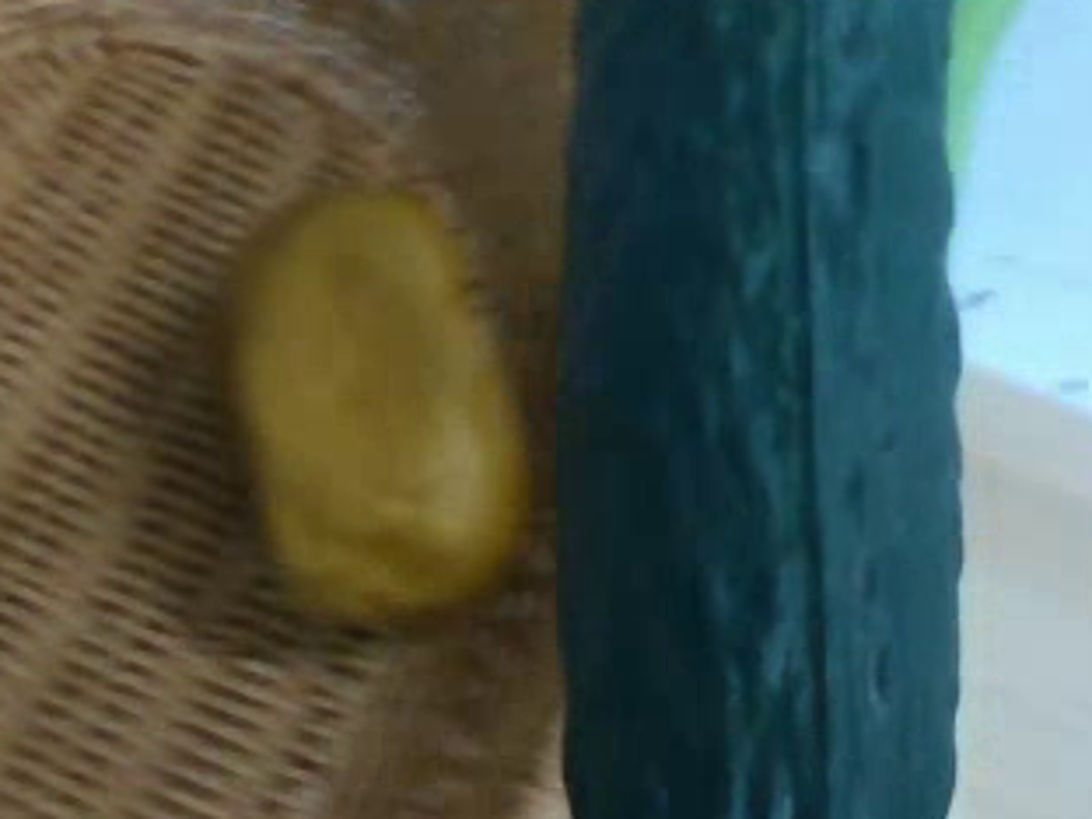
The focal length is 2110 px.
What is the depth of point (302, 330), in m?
0.41
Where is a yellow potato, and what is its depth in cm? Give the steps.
Position in the image: (376, 404)
Edges: (326, 196), (426, 611)
Span in pixels = √((426 - 326)² + (611 - 196)²) = 427 px
True span ≈ 8.6 cm
Depth = focal length × true span / span in pixels = 2110 × 8.6 / 427 = 42.5 cm
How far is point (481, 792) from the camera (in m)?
0.41
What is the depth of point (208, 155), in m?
0.48
